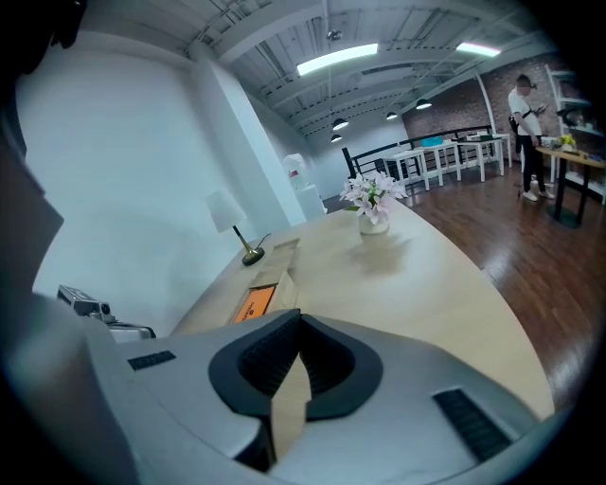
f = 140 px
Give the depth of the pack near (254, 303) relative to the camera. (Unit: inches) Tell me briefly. From the lens, the pack near (254, 303) is about 11.7 in away.
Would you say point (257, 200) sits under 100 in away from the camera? Yes
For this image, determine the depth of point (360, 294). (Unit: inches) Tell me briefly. Point (360, 294) is at a depth of 11.8 in.
